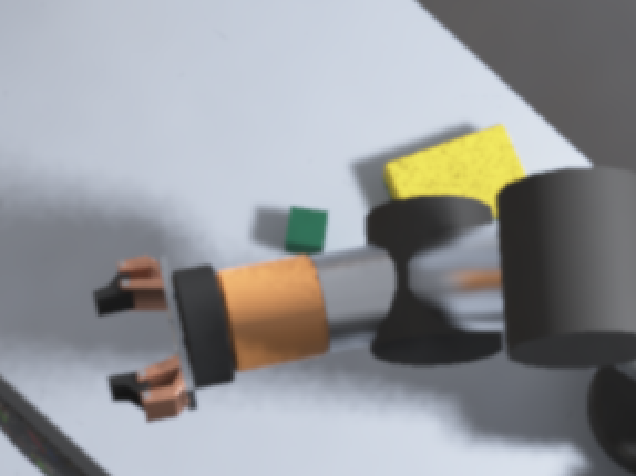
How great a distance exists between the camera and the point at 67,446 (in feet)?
2.292

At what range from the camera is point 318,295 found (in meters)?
0.953

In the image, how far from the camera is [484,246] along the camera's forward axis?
886mm

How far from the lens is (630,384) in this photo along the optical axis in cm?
114.7

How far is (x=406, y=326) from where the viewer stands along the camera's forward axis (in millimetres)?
948

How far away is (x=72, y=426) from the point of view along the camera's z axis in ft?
3.864

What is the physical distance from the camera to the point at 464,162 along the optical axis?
3.981 feet

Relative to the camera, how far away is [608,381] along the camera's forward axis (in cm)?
116.0
